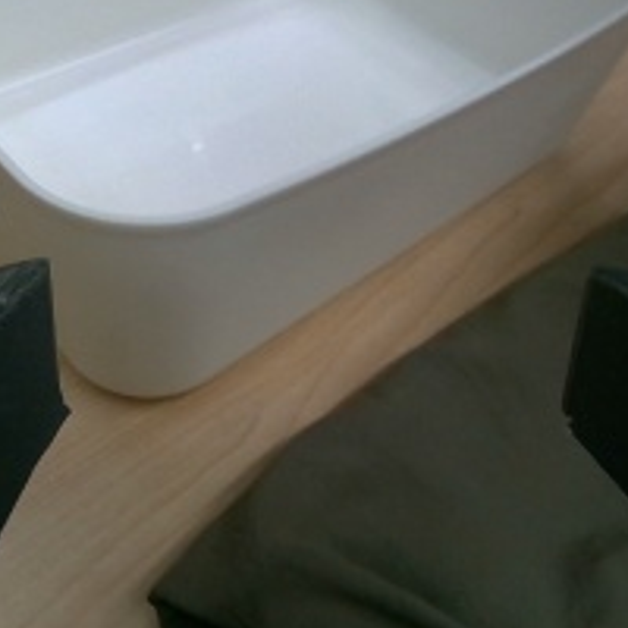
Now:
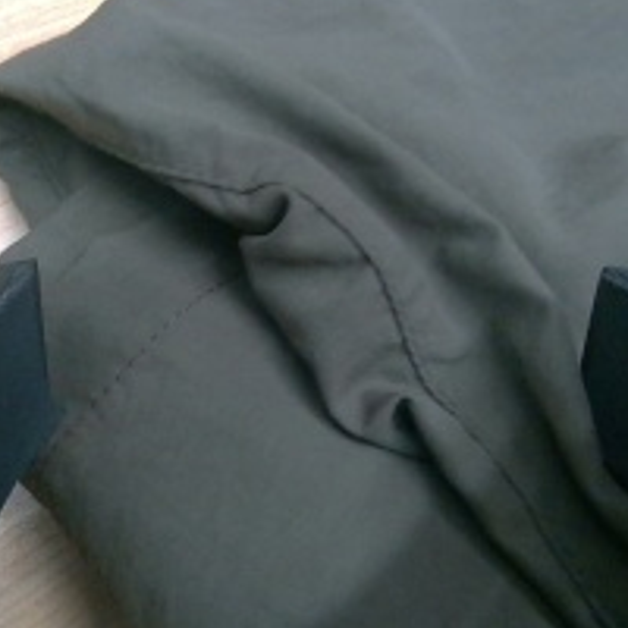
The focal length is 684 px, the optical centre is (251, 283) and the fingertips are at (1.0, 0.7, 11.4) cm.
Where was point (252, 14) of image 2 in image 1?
[323, 485]
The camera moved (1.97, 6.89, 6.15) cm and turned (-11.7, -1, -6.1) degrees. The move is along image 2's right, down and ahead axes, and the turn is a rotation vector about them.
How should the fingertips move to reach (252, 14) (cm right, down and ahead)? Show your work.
In image 1: (323, 485)
Lens distortion: small
With the camera's turn undone = (323, 485) rotated by (11.7, 1, 6.1) degrees = (318, 347)
Disparity in y = 347 − 14 = 333 px
Pixels from centre = 347 − 283 = 64 px
Depth = (focal length × move down − pixels from centre × move ahead) ÷ disparity = (684 × 6.89 − 64 × 6.15) ÷ 333 = (4712.76 − 393.6) ÷ 333 = 4319.16 ÷ 333 = 13.0 cm
Right of the camera = (x − centre x) × depth ÷ focal length = (252 − 251) × 13.0 ÷ 684 = 0.0 cm
Down from the camera = (y − centre y) × depth ÷ focal length = (14 − 283) × 13.0 ÷ 684 = -5.1 cm
From the fingertips = (right, down, depth) − fingertips = (0.0, -5.1, 13.0) − (1.0, 0.7, 11.4) = (-1.0, -5.8, 1.6) cm
Between the fingers? no
